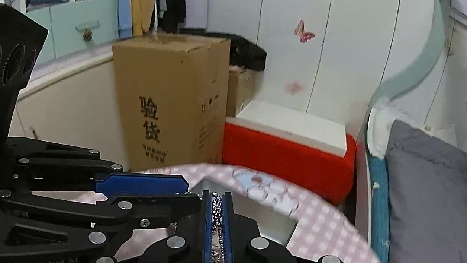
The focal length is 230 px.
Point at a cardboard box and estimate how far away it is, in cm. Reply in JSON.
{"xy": [171, 79], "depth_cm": 82.9}
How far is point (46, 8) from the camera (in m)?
0.628
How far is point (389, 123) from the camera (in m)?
0.983
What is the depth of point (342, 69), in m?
1.130
